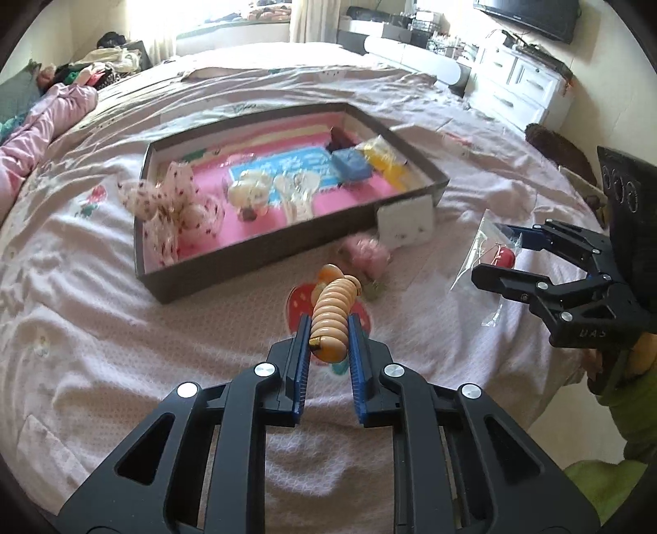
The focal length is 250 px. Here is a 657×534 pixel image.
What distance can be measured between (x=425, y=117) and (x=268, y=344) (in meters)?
0.497

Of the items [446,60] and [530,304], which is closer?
[530,304]

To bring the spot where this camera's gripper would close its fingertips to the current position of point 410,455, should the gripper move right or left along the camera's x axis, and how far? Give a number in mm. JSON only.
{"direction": "right", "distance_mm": 20}

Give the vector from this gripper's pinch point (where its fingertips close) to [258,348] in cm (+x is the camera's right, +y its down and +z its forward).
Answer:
(-4.6, 2.2, 2.5)

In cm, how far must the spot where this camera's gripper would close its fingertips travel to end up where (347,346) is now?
2.9

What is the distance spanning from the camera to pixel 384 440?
0.398ft

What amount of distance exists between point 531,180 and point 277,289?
0.487m

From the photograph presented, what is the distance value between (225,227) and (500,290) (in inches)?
8.75

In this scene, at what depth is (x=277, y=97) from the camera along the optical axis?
418mm

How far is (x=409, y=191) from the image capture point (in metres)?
0.214

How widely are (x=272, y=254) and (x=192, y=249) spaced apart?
0.068 metres

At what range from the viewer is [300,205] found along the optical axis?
0.652 ft

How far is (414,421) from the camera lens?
0.181ft

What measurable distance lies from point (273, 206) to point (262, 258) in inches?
2.81

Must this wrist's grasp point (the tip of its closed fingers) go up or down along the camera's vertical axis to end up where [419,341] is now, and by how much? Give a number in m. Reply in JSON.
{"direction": "down", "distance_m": 0.022}

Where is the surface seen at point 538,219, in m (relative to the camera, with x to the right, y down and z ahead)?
(0.313, -0.063, 0.275)

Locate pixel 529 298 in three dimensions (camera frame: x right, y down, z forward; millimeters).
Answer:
(117, 21, 112)

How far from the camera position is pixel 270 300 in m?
0.180

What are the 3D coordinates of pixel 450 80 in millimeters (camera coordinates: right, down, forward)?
(753, -1116, 1125)

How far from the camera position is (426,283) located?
20.0 cm

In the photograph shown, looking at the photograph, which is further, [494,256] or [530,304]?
[494,256]

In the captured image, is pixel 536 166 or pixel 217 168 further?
pixel 536 166

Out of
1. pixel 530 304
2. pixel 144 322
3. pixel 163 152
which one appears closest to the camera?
pixel 530 304

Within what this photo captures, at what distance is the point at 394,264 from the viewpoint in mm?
208

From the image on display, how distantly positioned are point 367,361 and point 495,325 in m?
0.153

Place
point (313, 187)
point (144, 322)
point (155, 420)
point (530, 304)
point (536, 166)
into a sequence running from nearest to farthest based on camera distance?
point (155, 420) → point (530, 304) → point (144, 322) → point (313, 187) → point (536, 166)

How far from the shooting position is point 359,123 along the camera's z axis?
338 millimetres
